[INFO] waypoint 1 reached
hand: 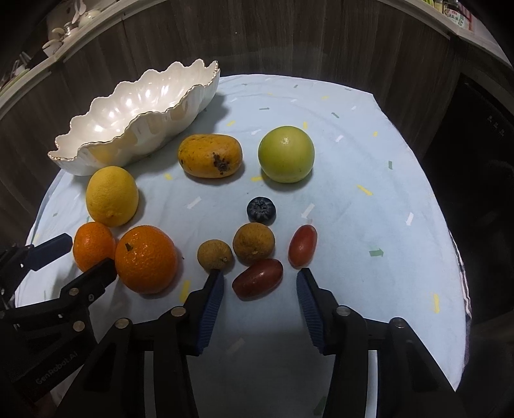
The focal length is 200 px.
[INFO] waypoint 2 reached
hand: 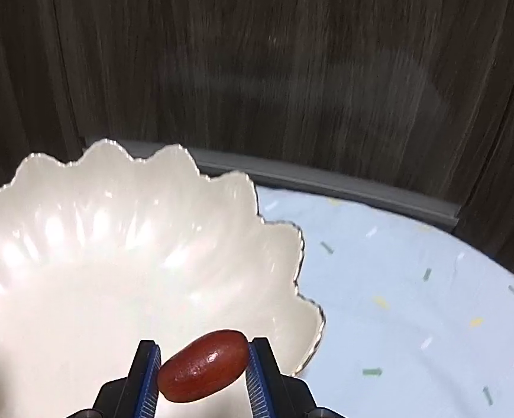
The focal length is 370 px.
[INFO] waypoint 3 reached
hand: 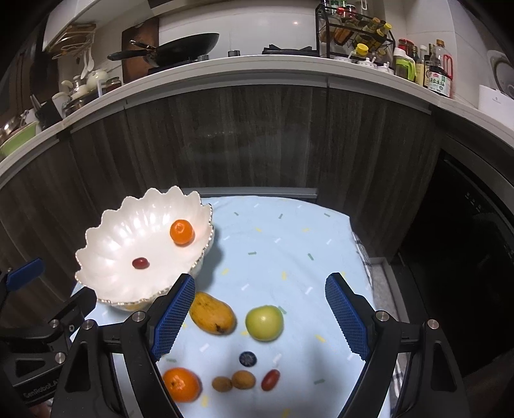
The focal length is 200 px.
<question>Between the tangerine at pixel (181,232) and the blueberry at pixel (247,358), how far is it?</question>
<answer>Straight line: 0.238 m.</answer>
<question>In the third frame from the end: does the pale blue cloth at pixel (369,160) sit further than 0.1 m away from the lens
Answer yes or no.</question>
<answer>yes</answer>
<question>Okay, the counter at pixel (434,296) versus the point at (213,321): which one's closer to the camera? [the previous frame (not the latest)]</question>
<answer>The point at (213,321), it seems.</answer>
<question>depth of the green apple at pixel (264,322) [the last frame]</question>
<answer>Around 0.209 m.</answer>
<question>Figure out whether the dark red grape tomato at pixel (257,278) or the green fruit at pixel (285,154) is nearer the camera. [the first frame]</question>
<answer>Going with the dark red grape tomato.</answer>
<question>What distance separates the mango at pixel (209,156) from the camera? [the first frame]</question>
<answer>Looks like 0.151 m.</answer>
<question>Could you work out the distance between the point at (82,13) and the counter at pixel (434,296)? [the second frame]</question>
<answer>About 0.503 m apart.</answer>
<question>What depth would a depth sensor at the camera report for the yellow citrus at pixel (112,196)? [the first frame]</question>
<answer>I'd say 0.126 m.</answer>
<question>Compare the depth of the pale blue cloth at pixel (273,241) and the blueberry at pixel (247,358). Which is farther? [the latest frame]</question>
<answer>My answer is the pale blue cloth.</answer>
